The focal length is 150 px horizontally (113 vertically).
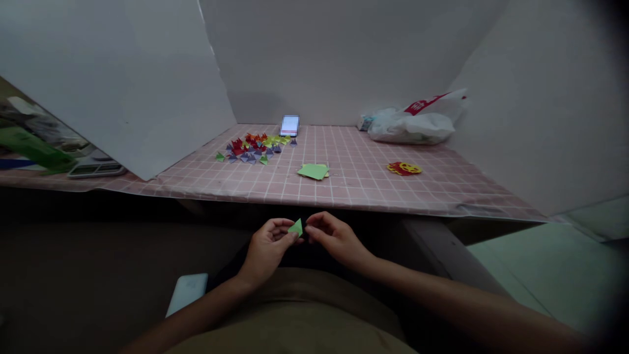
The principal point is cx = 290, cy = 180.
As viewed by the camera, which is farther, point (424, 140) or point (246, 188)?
point (424, 140)

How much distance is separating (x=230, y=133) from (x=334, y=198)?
1.976ft

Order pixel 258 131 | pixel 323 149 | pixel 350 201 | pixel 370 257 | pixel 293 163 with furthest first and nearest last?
pixel 258 131, pixel 323 149, pixel 293 163, pixel 350 201, pixel 370 257

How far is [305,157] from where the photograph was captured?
51.7 centimetres

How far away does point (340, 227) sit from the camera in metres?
0.257

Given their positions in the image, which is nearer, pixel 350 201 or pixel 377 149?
pixel 350 201

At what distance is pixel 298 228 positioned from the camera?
0.295 m

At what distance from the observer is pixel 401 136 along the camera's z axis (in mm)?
562

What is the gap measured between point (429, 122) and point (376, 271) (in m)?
0.615

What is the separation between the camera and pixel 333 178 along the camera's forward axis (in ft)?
1.391

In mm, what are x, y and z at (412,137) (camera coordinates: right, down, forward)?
(455, -212, 572)

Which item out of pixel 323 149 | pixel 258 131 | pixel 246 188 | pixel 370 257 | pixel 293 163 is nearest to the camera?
pixel 370 257

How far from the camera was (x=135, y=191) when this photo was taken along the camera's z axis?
40.1 centimetres

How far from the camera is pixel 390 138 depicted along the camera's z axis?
0.566 metres

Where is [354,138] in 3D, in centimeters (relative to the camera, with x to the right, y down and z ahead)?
(27.5, -23.6, 65.5)

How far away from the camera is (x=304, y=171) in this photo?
1.437 feet

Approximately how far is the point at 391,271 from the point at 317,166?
13.32 inches

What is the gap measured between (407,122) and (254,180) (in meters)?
0.573

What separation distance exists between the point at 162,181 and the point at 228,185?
188mm

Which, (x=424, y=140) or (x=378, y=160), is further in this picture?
(x=424, y=140)

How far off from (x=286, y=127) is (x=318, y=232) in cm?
59.1

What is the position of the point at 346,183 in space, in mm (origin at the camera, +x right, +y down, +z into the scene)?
(148, 11, 407)

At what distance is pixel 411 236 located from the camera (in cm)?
33.0
